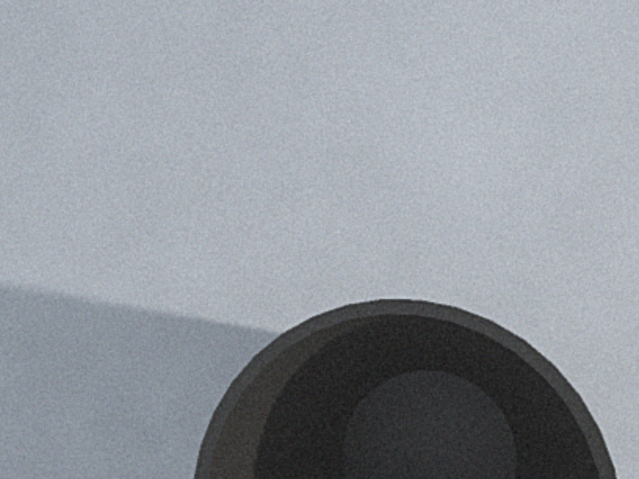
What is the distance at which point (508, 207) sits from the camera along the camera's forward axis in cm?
28.2

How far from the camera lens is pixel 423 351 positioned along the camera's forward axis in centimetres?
23.2

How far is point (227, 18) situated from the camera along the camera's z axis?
1.005ft

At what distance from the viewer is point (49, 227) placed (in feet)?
1.01

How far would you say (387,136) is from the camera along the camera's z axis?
29.2 cm

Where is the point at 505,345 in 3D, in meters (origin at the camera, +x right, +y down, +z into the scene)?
(0.035, 0.020, 0.174)

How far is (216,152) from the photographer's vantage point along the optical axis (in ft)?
0.99

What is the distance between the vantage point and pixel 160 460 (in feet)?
0.95

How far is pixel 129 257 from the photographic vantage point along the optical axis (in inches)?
11.88

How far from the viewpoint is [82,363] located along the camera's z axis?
300 millimetres
